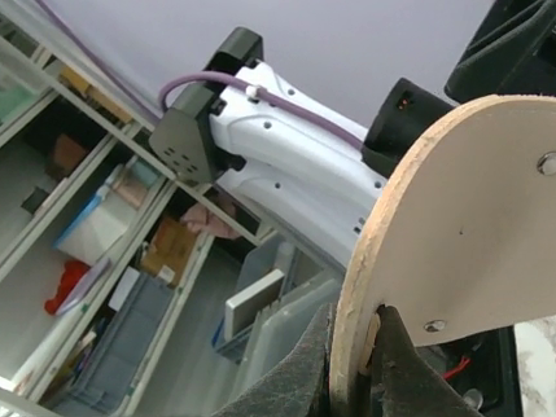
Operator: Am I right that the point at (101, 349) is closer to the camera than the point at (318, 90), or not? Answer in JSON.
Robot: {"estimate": false}
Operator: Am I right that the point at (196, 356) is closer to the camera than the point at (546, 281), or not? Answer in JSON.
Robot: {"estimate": false}
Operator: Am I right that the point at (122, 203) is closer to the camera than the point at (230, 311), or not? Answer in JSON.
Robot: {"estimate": false}
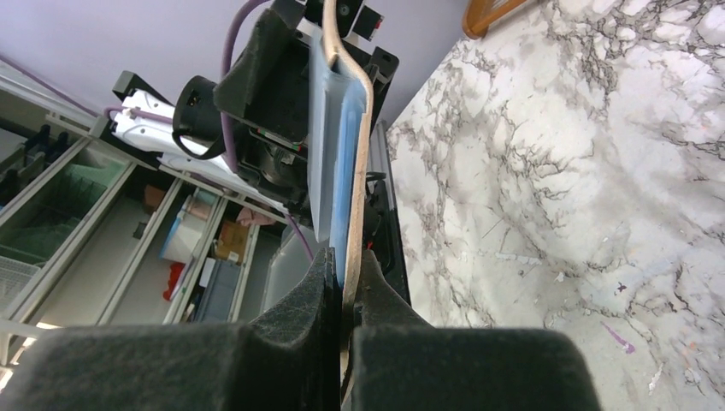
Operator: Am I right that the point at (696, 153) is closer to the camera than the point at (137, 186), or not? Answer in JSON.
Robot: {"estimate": true}
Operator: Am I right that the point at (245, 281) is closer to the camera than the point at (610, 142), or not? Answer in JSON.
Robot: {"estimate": false}
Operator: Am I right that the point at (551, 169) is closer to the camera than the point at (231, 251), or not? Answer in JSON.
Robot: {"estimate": true}
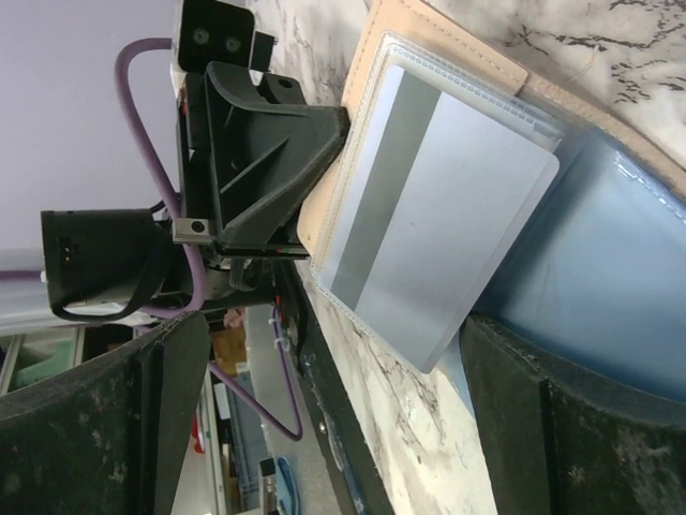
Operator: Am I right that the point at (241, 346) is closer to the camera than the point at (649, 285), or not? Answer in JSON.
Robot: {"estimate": false}
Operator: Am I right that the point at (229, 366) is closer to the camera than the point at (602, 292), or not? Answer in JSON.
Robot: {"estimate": false}
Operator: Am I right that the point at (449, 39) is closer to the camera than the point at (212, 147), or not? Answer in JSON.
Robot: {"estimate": true}
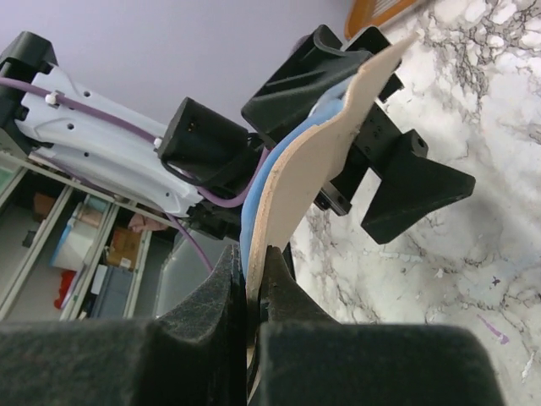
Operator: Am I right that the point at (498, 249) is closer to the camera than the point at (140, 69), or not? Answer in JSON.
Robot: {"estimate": true}
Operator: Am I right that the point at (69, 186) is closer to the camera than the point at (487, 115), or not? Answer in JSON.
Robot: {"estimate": false}
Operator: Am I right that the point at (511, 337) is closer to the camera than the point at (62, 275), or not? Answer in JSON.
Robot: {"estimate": true}
